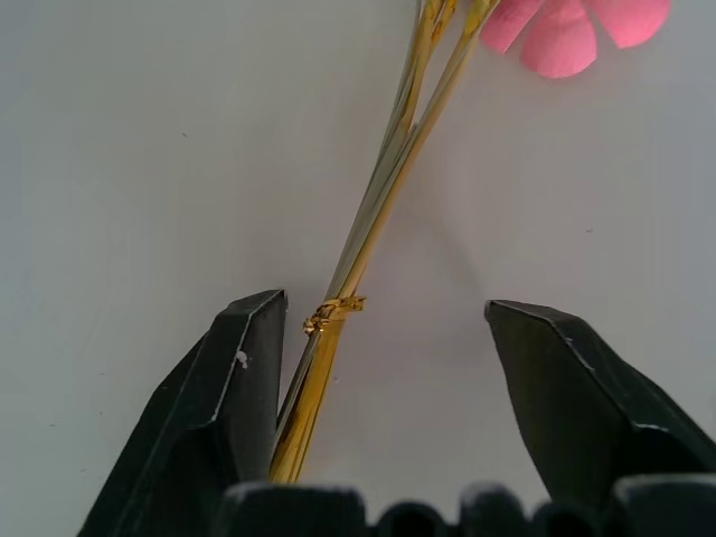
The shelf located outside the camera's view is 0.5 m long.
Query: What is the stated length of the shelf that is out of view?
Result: The stated length of the shelf is 0.5 m.
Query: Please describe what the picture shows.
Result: The picture shows a bundle of thin yellowish and greyish stems bound with a shiny golden tie on a pale surface, with pink petal-like pieces at the top and two dark gripper jaws in the foreground.
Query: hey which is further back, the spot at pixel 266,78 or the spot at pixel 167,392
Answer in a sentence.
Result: The spot at pixel 266,78 sits farther back.
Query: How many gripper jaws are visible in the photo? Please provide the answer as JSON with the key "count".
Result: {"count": 2}
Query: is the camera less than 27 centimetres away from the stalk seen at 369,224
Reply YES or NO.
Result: YES.
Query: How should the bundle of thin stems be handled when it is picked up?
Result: It should be grasped gently near the tie, as the thin stems could bend or break under excessive force.
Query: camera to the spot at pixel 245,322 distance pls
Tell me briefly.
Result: Maybe 7.5 centimetres.
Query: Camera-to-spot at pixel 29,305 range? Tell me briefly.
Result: Roughly 11.5 centimetres from the viewpoint.
